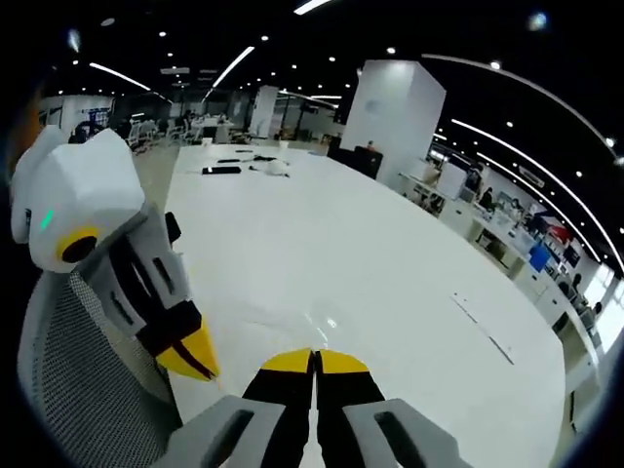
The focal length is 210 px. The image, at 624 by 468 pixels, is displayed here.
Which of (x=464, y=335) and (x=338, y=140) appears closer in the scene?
(x=464, y=335)

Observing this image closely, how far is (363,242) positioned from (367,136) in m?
2.559

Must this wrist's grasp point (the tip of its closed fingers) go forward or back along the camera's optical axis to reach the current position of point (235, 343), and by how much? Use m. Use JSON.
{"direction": "forward", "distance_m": 0.102}

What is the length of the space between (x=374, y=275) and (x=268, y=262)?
224mm

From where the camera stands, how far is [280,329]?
269 millimetres

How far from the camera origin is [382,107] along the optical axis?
7.151ft

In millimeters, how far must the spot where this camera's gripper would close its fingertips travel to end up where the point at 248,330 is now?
170

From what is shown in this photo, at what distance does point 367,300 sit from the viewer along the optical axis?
1.171 ft

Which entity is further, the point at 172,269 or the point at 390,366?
the point at 390,366

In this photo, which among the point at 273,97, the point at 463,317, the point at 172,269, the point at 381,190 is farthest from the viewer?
the point at 273,97

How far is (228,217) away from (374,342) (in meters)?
0.420

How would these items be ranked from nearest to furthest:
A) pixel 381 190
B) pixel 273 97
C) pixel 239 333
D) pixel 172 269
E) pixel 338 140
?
pixel 172 269, pixel 239 333, pixel 381 190, pixel 338 140, pixel 273 97

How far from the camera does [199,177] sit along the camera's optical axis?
64.6 centimetres

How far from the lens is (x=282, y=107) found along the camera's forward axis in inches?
184.39

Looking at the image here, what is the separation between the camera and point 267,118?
4755mm

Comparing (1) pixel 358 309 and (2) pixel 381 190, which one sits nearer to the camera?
(1) pixel 358 309

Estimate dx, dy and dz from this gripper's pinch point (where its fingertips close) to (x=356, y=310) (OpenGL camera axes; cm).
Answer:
(6.1, -5.2, -20.5)

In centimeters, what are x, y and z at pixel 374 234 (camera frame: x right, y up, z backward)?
(18.4, 3.9, -59.9)

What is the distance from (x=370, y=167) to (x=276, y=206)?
212.2cm

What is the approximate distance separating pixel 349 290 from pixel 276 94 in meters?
6.036

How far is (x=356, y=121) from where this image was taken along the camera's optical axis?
2558 millimetres

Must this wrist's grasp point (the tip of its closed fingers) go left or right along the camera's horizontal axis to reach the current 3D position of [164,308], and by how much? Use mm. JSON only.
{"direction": "left", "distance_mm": 114}

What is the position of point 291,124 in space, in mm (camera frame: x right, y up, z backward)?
(-619, 3377, -4883)

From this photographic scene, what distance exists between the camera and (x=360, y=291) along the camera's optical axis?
0.376 metres

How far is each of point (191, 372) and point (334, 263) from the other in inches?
13.64

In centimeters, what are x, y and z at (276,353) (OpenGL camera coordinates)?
(-4.8, -13.6, -23.6)

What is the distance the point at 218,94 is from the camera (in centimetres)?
425.0
